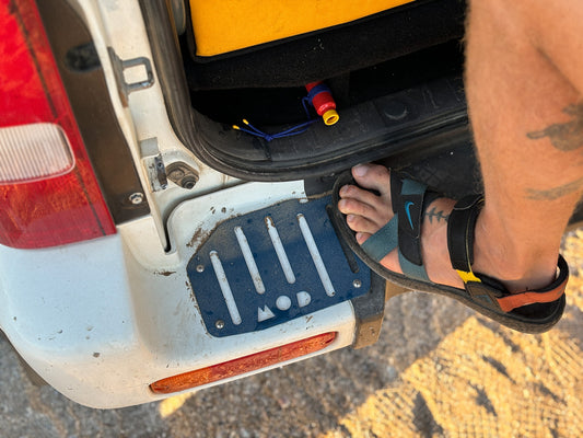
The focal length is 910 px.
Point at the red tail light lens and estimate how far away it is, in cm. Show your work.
Pixel: (242, 365)
Edges: (152, 389), (334, 338)
Apparent span = sqrt((334 - 152)^2 + (389 - 338)^2) = 189 px
Actual span ≈ 22.0 cm
Distance = focal length * actual span / apparent span = 910 * 22.0 / 189 = 105.9 cm
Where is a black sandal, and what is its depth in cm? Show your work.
Pixel: (459, 254)
Edges: (333, 193), (558, 320)
Apparent span = sqrt((558 - 333)^2 + (320 - 193)^2) = 258 px
Actual span ≈ 30.1 cm
Distance = focal length * actual span / apparent span = 910 * 30.1 / 258 = 106.2 cm
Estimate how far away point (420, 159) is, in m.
1.176
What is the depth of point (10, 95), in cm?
79.0
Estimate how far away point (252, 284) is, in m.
1.064
